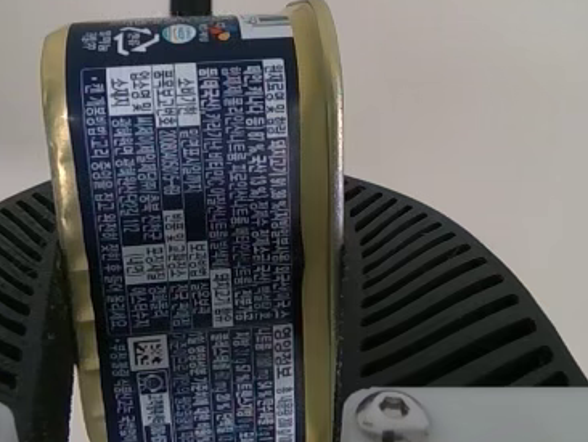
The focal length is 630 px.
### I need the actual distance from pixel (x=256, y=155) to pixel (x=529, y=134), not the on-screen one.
36.9cm.

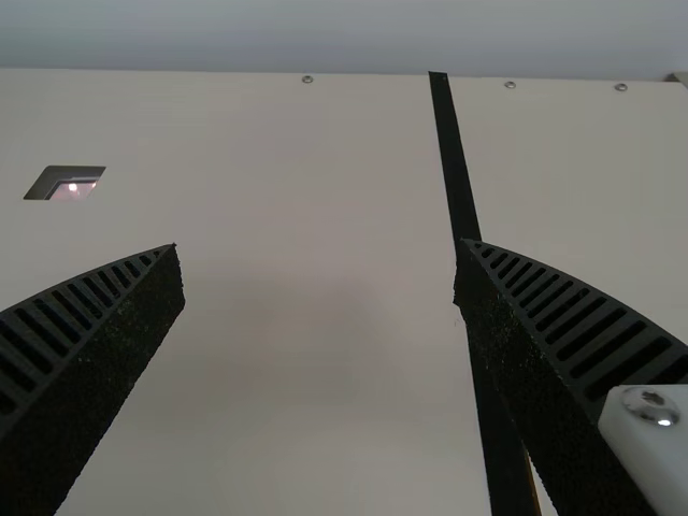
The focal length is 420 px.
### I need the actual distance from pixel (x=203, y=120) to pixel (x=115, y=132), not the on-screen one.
9.7cm.

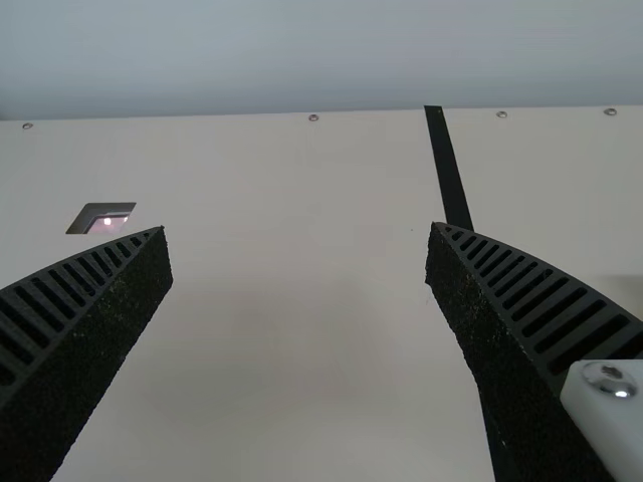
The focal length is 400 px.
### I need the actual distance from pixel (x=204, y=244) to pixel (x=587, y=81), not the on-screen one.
58.3cm.

